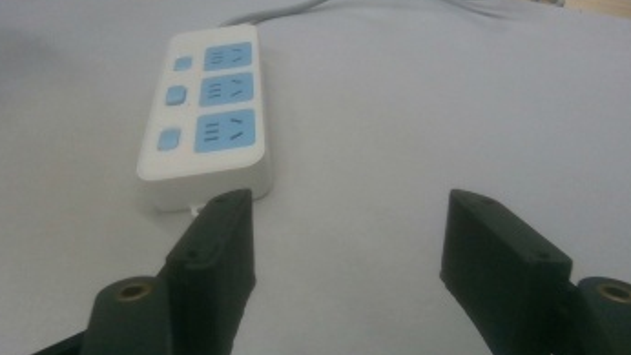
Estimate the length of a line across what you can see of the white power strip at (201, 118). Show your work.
True span ≈ 7.0 cm
Edge pixels: (149, 124), (263, 113)
Apparent span = √((263 - 149)² + (124 - 113)²) = 115 px
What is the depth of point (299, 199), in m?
0.231
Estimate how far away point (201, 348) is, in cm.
7.2
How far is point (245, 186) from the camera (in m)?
0.219
